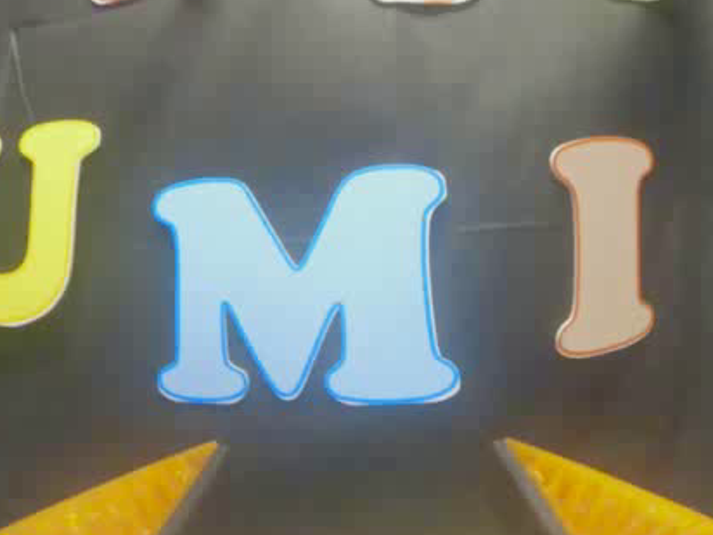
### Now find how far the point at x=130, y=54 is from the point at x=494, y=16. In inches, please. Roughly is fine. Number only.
21

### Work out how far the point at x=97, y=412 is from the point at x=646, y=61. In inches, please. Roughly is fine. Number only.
38

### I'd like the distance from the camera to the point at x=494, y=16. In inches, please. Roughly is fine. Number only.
28

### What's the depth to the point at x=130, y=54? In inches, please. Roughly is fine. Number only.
27

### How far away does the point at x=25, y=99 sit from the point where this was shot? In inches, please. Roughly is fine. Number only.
26

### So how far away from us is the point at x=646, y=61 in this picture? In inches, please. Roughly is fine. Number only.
28

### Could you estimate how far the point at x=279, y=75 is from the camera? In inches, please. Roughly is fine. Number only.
27

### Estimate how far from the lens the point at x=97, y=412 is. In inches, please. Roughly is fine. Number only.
26

